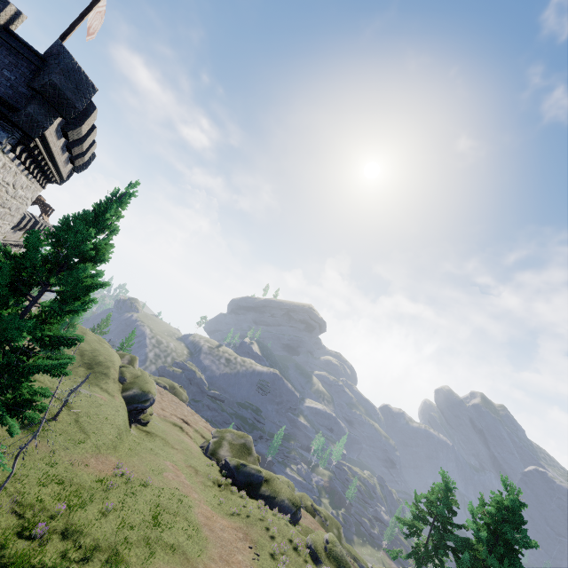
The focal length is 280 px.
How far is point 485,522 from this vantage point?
19984 mm

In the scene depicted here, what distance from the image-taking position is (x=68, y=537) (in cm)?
1475

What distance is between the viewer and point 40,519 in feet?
47.8

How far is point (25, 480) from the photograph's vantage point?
16.5 meters

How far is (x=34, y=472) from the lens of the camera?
57.6 feet

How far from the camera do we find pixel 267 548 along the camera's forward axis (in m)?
23.3

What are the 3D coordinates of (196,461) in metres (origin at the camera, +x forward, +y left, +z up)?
(36.47, 11.23, -22.85)

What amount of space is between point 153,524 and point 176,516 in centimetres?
223

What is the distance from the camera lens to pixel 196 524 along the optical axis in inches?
894

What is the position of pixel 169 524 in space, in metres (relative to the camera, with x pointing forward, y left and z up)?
(20.67, 8.30, -17.54)

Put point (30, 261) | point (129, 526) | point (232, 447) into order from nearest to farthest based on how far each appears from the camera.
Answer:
point (30, 261) < point (129, 526) < point (232, 447)

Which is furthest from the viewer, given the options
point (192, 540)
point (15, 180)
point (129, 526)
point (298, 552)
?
point (298, 552)

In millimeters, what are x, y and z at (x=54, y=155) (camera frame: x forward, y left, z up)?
(13953, 11272, 6301)

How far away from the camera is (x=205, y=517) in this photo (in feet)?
79.9

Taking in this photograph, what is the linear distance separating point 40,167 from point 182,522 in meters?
24.6

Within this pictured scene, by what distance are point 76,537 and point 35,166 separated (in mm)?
19423

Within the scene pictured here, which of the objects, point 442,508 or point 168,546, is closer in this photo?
point 168,546

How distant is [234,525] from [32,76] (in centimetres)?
3283

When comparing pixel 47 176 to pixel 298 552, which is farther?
pixel 298 552

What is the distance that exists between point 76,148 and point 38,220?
26.9m

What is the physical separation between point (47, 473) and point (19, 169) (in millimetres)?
17700

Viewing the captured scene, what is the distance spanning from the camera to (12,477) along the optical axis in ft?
52.7

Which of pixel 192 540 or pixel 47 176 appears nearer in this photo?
pixel 47 176
